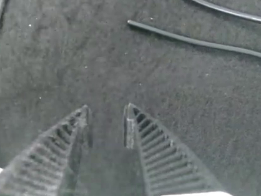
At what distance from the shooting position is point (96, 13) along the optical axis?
0.504 feet

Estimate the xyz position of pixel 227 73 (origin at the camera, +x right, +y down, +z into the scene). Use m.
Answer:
(0.050, -0.013, 0.149)

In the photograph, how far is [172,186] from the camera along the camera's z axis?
0.087 m

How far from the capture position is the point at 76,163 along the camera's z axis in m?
0.106

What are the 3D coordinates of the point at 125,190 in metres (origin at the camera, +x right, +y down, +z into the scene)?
(-0.003, 0.049, 0.154)

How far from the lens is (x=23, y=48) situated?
15.6 centimetres

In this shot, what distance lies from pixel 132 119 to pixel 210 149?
0.054 m

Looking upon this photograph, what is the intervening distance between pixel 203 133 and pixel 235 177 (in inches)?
1.05

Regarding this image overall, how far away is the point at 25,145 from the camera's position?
15.7 centimetres

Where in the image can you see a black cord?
(202, 1)

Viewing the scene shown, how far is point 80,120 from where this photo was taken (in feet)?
0.380

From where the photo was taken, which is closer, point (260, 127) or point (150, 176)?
point (150, 176)

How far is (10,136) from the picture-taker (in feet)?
0.518

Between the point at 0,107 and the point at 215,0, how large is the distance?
131 mm

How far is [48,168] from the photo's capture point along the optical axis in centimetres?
9.1
